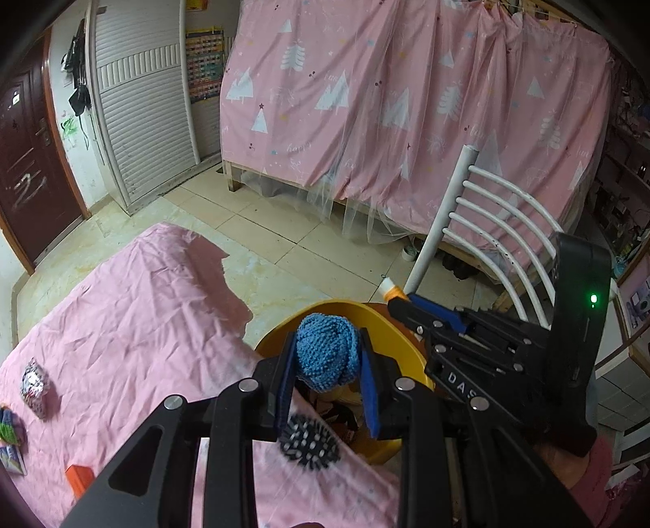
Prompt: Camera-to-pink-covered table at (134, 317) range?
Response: 18.9 centimeters

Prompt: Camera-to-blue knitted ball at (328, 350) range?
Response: 10.0 centimeters

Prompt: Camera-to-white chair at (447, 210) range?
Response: 43.7 centimeters

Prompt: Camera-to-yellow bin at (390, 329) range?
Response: 34.5 centimeters

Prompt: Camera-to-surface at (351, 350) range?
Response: 10.2 centimeters

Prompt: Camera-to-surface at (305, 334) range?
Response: 10.9 centimeters

